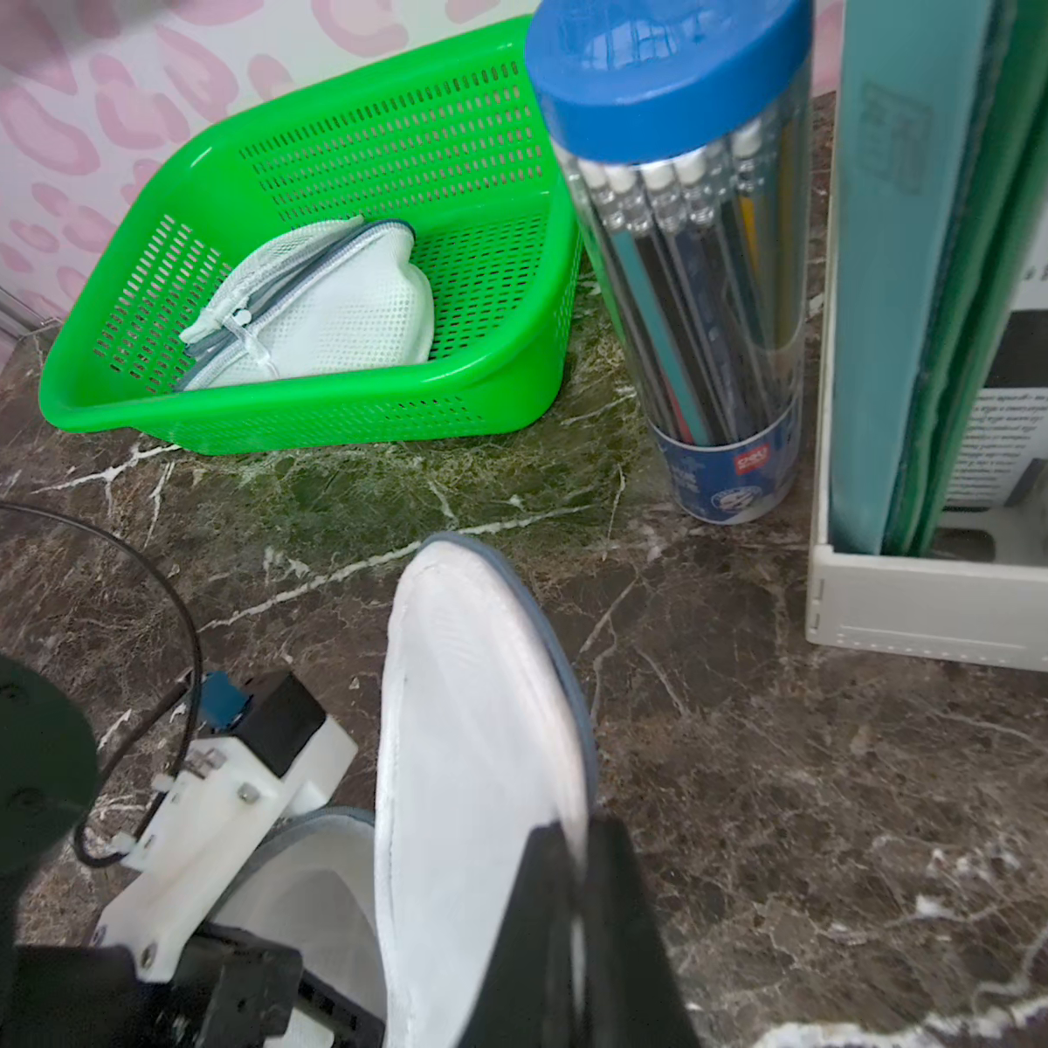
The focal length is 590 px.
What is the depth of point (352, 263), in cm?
40.2
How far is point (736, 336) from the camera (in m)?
0.19
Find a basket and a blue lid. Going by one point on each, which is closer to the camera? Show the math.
Basket: at (416, 140), depth ≈ 43.3 cm
Blue lid: at (649, 74), depth ≈ 12.6 cm
Comparison: 12.6 < 43.3
Closer: blue lid
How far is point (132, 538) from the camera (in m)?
0.45
